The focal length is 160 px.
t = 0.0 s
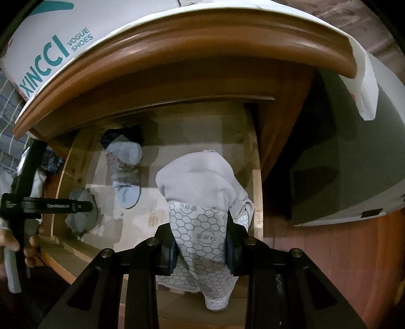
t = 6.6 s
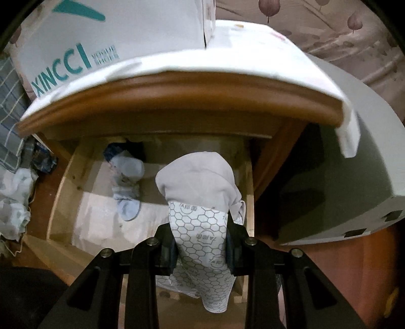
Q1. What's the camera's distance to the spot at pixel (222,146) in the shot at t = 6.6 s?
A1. 0.331 metres.

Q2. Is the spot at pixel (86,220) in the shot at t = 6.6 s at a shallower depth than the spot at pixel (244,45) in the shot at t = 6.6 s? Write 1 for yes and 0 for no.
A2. 0

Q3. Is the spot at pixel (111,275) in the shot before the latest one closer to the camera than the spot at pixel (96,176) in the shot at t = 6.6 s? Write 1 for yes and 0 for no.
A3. 1

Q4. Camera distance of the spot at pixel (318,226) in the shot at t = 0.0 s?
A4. 0.402 metres.

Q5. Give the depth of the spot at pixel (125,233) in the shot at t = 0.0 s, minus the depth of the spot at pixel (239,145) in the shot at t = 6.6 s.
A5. -0.050 metres.

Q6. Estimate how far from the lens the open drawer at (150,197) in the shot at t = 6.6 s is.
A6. 0.282 metres.

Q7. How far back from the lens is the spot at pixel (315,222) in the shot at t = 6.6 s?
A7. 0.210 metres.

